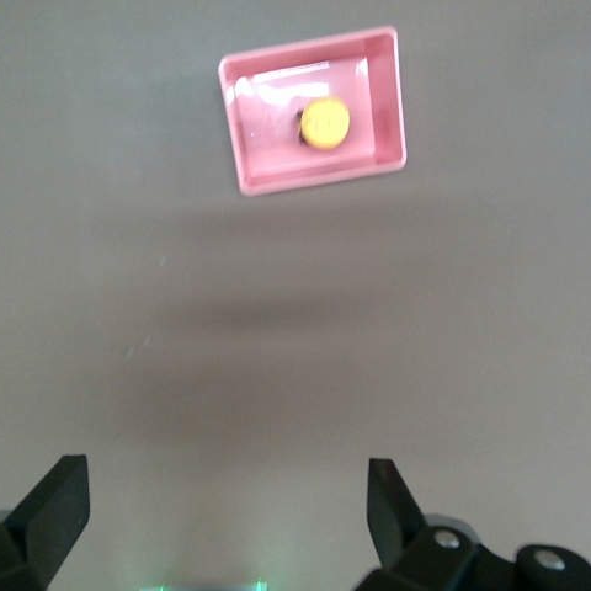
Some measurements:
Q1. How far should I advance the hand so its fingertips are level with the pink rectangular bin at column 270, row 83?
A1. 31.2 cm

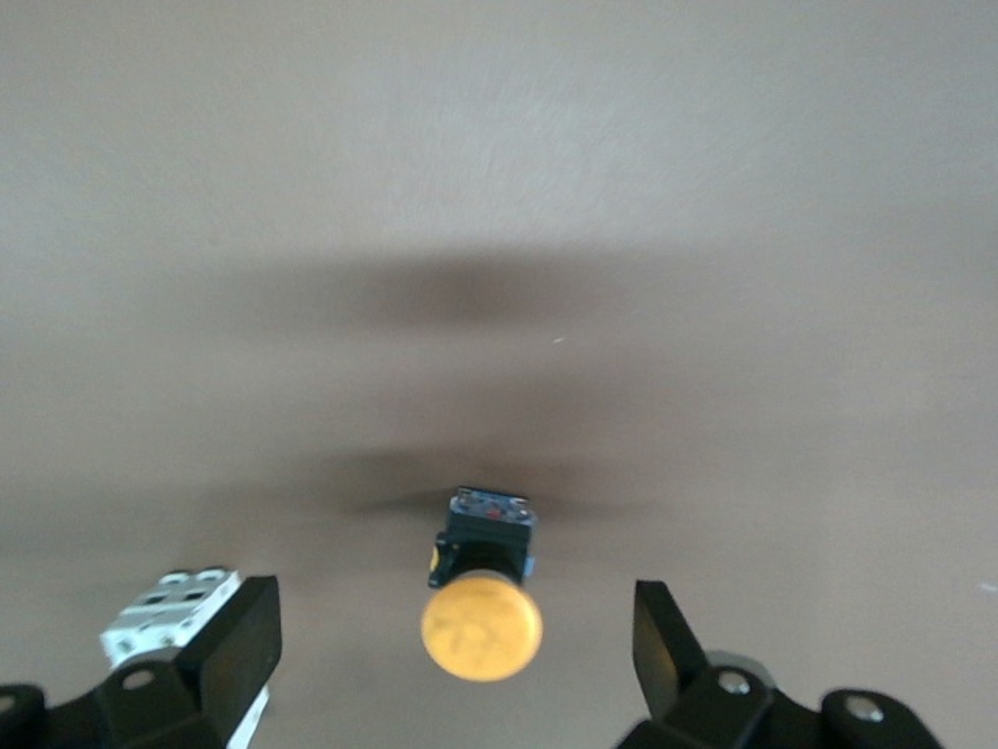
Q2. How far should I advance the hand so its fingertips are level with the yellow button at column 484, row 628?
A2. 3.0 cm

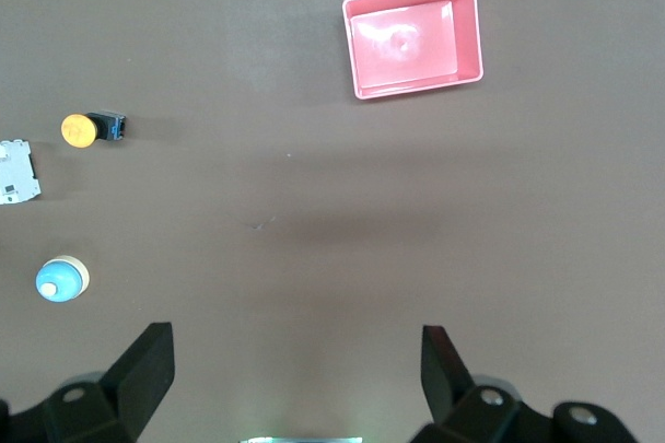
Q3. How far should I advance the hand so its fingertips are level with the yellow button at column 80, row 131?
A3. 33.2 cm

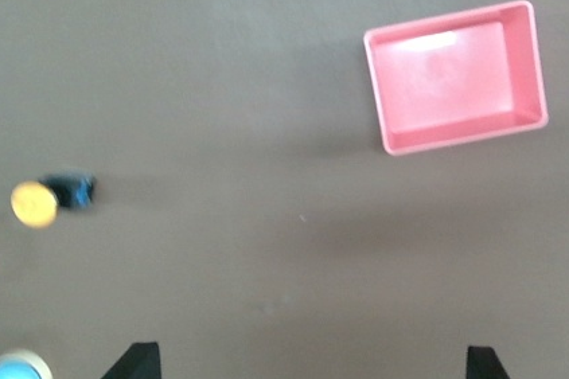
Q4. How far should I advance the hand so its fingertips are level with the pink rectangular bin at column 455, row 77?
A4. 36.7 cm

